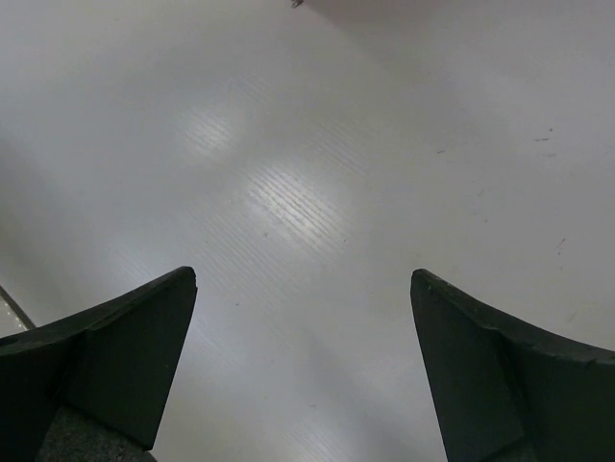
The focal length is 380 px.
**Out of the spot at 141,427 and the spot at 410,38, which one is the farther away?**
the spot at 410,38

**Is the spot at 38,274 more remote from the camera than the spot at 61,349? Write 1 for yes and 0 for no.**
1

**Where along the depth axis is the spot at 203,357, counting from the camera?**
12.1in

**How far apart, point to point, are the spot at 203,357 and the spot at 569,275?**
11.6in

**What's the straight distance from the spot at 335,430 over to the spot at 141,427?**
8.5in

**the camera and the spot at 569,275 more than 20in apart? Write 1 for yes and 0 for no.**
0

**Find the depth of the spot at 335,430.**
11.2in

